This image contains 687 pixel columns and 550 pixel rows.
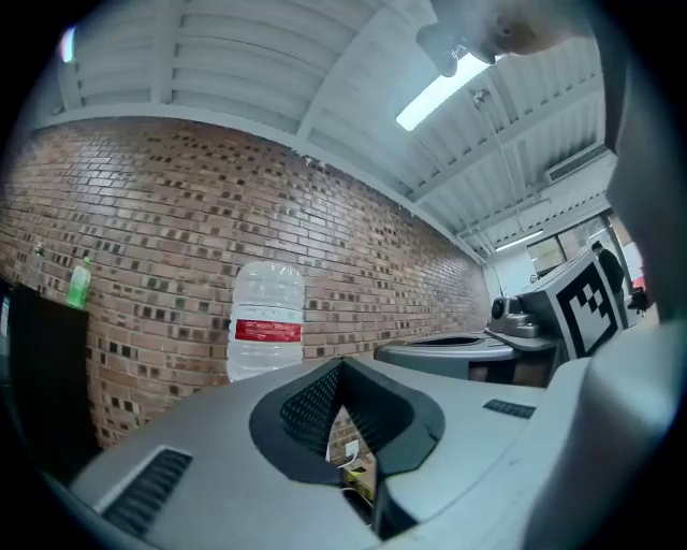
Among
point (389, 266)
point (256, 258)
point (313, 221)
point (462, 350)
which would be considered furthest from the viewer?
point (389, 266)

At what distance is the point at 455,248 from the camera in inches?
100.38

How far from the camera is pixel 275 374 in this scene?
0.079 m

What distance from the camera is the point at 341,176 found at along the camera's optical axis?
1321 millimetres

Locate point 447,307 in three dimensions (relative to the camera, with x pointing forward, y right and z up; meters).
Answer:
(1.677, 1.198, -0.415)

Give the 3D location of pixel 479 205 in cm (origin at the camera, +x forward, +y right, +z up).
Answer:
(223.2, 236.4, 116.0)

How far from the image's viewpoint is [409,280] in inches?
54.43

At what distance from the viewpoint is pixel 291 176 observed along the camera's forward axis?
101.1 cm

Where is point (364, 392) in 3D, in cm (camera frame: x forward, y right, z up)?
(7.7, 1.1, -6.7)

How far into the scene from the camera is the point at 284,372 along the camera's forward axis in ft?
0.274

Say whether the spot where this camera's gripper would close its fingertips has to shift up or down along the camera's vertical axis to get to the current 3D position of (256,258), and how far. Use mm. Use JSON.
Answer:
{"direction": "up", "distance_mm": 121}

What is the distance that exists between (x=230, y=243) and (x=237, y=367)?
57.5 cm

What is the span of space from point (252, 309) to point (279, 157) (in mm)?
1141

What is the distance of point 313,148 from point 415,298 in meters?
1.627

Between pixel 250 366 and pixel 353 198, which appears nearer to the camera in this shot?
pixel 250 366

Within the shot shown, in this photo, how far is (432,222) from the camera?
85.82 inches

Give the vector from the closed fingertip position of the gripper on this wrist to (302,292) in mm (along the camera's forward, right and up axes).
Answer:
(440, -152, -18)

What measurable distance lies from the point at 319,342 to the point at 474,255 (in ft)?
13.598

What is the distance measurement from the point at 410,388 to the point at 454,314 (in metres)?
2.229

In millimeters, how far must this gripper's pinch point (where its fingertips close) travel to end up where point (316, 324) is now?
745

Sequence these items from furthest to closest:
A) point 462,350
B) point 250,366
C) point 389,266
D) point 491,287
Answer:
point 491,287, point 389,266, point 250,366, point 462,350

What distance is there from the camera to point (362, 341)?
3.043 feet

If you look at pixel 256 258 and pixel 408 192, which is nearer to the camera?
pixel 256 258

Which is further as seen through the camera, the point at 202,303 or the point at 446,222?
the point at 446,222

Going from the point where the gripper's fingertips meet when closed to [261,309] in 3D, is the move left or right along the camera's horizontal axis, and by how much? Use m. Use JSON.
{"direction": "left", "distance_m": 0.236}

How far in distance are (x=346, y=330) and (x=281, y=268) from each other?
566 mm

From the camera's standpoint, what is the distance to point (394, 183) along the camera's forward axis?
1965mm
